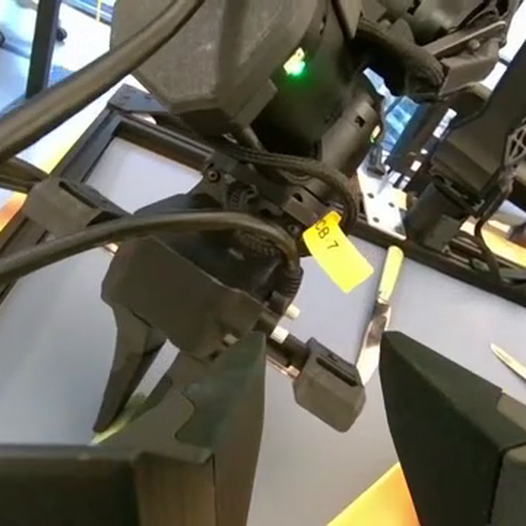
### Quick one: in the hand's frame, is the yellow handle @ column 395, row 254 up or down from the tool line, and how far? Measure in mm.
It's 109 mm down in the gripper's frame.

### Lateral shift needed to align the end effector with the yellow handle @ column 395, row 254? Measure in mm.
117 mm right, more or less.

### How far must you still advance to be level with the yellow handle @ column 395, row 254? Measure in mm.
397 mm in the pointing direction.

